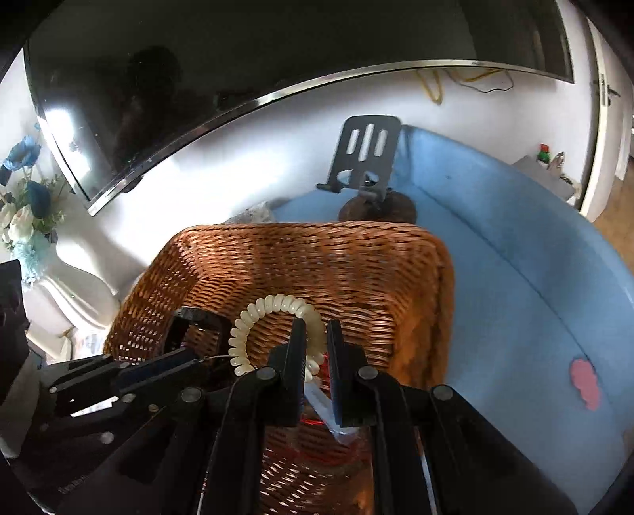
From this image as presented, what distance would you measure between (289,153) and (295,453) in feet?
1.088

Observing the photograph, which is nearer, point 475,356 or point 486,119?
point 475,356

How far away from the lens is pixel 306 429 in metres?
0.125

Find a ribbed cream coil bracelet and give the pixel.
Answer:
(274, 307)

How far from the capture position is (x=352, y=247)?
170mm

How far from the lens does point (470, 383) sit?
0.426ft

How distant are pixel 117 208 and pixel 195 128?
219 mm

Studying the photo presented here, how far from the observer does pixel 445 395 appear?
0.205 feet

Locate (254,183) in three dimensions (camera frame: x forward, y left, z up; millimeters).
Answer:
(324, 86, 113)

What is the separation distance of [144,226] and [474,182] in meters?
0.429

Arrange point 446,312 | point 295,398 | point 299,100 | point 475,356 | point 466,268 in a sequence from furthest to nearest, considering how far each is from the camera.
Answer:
point 299,100, point 466,268, point 475,356, point 446,312, point 295,398

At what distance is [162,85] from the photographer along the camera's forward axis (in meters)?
0.132

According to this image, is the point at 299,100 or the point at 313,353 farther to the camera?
the point at 299,100

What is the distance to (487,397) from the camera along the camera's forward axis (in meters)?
0.118

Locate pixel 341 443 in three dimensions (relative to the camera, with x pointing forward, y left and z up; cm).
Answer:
(11.2, -1.5, -10.3)

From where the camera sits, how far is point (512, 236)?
0.165 m

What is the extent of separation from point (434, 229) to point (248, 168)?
0.810ft

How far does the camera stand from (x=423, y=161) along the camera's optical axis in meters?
0.249
